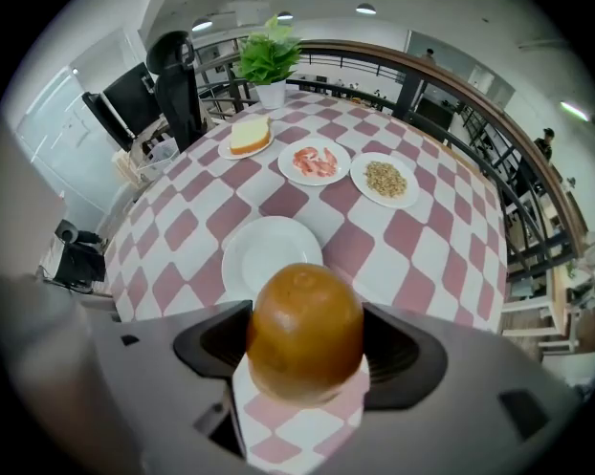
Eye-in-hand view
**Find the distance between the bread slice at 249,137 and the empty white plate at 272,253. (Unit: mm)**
293mm

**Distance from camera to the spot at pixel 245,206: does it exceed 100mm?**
yes

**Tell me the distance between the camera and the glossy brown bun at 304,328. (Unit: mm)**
58mm

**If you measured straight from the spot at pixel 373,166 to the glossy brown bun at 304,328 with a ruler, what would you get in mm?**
328mm

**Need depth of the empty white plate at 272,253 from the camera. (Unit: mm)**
220mm

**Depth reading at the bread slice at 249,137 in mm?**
300mm

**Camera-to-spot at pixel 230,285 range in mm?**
201mm

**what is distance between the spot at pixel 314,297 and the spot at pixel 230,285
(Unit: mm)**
180mm

